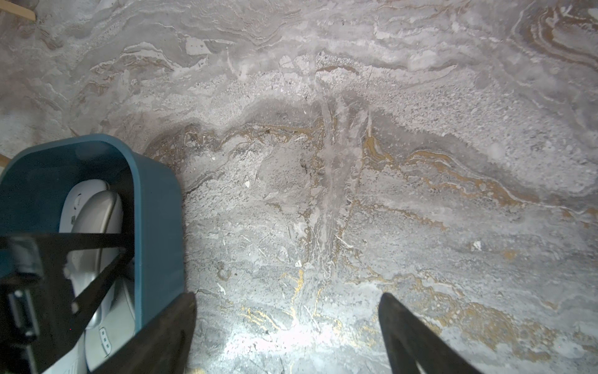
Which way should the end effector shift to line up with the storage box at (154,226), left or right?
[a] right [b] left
b
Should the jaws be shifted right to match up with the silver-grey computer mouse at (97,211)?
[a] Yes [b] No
b
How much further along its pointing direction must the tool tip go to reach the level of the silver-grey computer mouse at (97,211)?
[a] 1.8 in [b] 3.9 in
b
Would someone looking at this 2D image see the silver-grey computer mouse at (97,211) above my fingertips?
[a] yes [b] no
a
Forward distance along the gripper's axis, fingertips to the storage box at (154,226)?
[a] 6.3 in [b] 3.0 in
b
